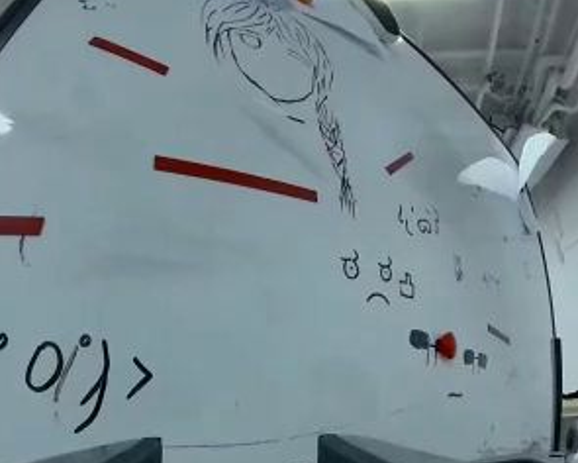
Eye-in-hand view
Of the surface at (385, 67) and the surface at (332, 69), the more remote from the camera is the surface at (385, 67).
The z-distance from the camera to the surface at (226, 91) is 9.2 inches.
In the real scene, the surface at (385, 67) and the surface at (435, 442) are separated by 19.8 inches, point to point.
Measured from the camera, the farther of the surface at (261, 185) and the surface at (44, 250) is the surface at (261, 185).
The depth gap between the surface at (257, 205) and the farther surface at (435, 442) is 1.3 inches.
